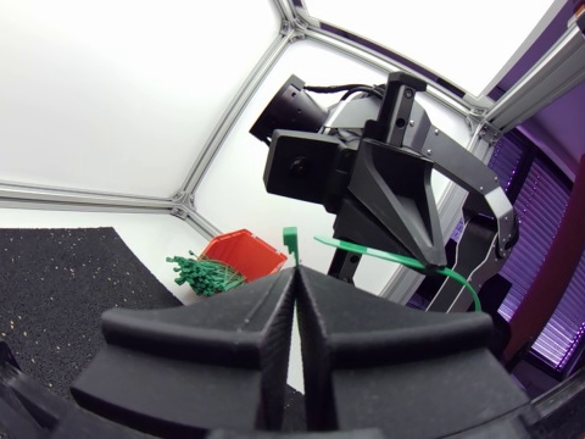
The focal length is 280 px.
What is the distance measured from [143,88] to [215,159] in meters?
0.39

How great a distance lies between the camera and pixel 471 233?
1.082 ft

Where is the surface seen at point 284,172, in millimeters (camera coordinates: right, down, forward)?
(-5, -32, 188)

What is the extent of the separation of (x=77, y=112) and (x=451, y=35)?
0.85m

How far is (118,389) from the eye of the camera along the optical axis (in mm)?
27

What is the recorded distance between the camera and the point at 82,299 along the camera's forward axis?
0.31 meters

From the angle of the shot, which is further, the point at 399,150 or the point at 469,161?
the point at 469,161

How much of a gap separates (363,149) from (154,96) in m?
0.63

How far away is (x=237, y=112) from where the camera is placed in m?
0.85

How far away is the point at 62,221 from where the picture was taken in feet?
1.41

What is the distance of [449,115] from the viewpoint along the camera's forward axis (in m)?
0.70

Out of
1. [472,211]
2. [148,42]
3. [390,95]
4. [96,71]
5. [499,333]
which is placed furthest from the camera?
[499,333]

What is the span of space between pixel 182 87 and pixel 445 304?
29.45 inches

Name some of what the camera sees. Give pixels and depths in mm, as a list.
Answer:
- red box [249, 249]: 742 mm

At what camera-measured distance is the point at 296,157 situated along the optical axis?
185 millimetres

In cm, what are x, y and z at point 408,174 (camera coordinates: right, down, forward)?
(7.0, -2.6, 15.5)

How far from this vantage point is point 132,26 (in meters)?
0.39

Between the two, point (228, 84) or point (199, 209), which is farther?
point (199, 209)
